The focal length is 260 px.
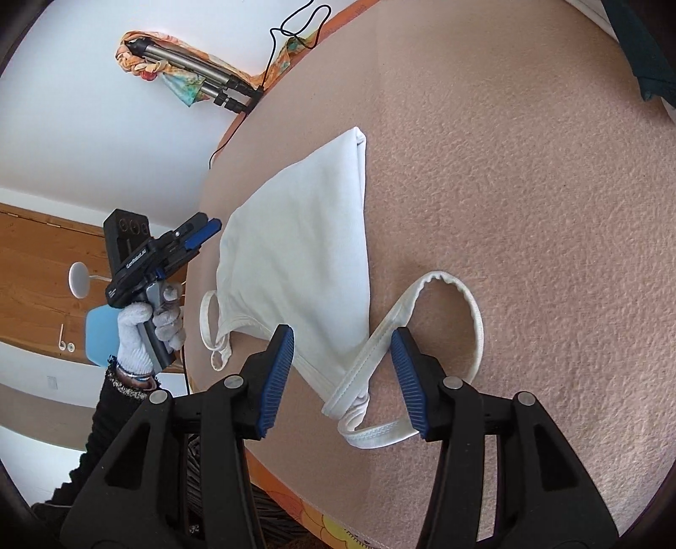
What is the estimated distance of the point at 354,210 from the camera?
0.146 metres

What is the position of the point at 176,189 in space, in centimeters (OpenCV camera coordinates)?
(-72.7, -34.0, 96.1)

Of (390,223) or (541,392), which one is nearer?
(541,392)

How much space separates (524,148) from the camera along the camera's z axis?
8.8 cm

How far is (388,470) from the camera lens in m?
0.105

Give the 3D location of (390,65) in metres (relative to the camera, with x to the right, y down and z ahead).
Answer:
(0.040, -0.160, 0.160)

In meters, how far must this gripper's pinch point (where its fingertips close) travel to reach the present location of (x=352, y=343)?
0.006

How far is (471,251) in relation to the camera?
10.4 cm

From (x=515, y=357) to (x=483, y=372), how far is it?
0.015 m

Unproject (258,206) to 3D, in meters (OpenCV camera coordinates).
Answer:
(-0.072, -0.053, 0.219)

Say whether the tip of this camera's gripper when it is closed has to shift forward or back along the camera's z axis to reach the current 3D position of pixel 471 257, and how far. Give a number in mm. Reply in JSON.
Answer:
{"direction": "back", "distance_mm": 26}

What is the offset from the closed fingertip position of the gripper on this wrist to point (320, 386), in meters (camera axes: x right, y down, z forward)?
(-0.011, 0.030, 0.003)

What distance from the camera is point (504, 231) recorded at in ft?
0.307

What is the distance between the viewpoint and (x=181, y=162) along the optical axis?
750mm

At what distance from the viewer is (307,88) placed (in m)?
0.256

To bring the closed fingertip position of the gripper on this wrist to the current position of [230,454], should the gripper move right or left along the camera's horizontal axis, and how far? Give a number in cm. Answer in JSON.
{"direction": "left", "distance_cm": 2.7}

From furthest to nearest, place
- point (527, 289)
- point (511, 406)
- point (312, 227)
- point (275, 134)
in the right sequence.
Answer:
point (275, 134) → point (312, 227) → point (527, 289) → point (511, 406)

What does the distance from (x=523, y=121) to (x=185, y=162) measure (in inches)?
38.02

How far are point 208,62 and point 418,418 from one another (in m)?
0.562

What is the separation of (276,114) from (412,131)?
0.814ft

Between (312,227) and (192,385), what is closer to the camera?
(312,227)

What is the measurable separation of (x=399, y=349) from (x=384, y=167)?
0.344 ft

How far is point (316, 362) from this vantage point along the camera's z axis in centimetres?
13.8

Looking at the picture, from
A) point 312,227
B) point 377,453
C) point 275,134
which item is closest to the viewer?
point 377,453

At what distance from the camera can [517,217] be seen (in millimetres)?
89

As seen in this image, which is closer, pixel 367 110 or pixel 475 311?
pixel 475 311

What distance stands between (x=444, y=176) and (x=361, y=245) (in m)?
0.058
